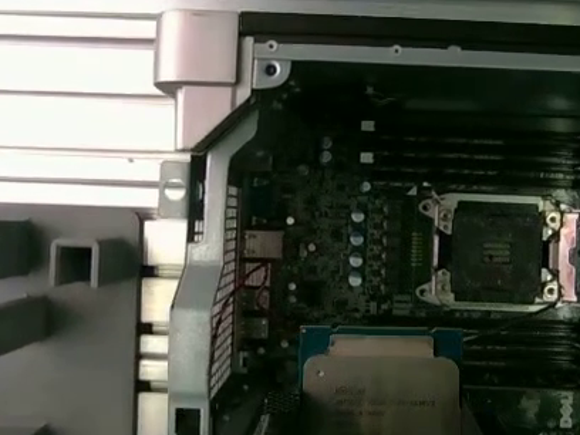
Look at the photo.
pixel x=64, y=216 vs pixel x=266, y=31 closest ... pixel x=266, y=31
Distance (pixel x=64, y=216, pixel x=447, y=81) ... 27.9 centimeters
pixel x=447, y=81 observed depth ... 26.8 centimeters
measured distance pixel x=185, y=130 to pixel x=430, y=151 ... 18.7 centimeters
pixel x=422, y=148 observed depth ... 36.2 centimeters
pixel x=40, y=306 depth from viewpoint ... 40.2 centimeters
